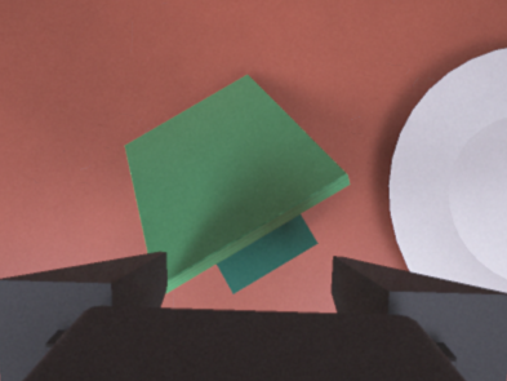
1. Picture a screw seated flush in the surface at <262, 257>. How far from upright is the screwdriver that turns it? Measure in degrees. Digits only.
0
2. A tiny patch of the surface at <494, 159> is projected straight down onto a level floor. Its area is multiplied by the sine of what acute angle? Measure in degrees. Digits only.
90
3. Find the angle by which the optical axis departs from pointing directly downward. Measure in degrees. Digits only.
2
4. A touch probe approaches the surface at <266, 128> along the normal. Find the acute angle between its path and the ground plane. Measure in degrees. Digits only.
49
